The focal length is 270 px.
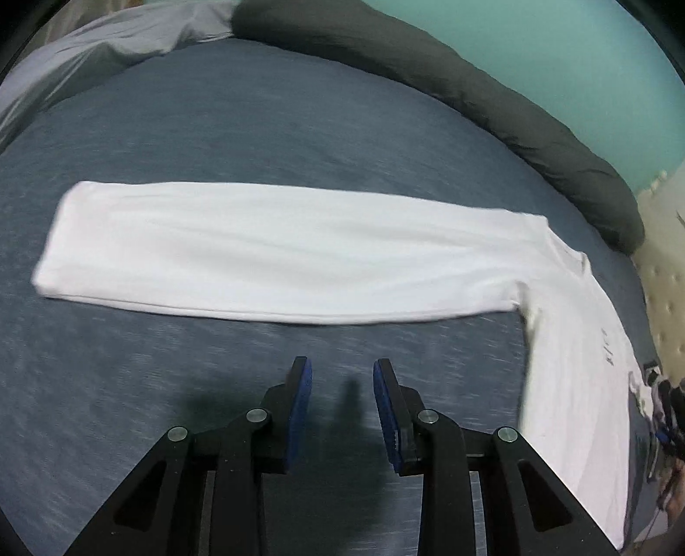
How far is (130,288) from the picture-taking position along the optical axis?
142 mm

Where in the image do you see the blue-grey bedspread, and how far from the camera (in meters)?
(253, 127), 0.294 meters

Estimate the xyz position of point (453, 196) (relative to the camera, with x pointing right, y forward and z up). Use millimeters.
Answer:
(165, 366, 122)

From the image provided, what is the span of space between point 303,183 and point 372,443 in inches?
9.45

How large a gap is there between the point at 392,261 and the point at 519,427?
8.26 inches

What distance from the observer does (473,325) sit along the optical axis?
0.232 meters

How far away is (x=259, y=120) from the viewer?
310 mm

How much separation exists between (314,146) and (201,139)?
141 millimetres

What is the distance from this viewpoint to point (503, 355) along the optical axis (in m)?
0.228

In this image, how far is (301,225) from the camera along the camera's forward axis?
8.75 inches

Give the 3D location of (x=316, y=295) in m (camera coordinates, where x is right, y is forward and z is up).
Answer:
(-0.019, 0.195, -0.013)

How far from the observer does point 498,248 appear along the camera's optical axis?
306mm

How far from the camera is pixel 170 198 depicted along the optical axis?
0.189 metres

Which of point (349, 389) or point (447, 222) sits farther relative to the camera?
point (447, 222)

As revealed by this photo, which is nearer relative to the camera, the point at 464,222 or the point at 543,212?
the point at 464,222

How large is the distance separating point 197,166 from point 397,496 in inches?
12.89

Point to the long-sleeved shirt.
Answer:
[576,389]

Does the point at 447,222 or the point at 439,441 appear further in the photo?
the point at 447,222

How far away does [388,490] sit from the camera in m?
0.138

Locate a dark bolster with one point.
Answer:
(471, 101)
